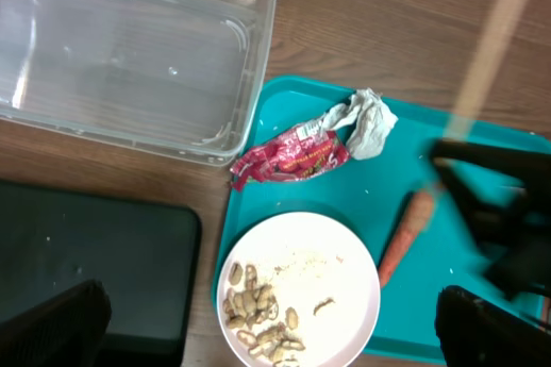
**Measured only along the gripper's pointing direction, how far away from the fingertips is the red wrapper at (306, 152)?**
~29.8 cm

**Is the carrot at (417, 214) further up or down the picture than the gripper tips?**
up

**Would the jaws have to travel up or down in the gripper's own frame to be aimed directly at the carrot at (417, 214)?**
down

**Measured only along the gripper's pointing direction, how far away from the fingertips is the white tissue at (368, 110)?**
~29.2 cm

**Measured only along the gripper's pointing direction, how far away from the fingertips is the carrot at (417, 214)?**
~27.3 cm

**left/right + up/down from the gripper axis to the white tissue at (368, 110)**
10.2 cm right, 2.6 cm down

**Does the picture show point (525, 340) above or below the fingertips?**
below

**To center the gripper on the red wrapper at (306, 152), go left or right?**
right

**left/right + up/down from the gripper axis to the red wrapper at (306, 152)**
3.8 cm right, 7.8 cm down

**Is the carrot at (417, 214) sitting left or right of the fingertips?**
right

